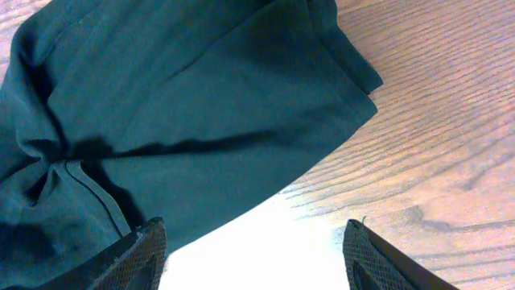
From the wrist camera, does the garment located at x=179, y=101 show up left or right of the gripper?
Looks like left.

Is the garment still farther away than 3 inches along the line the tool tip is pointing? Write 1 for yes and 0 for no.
1

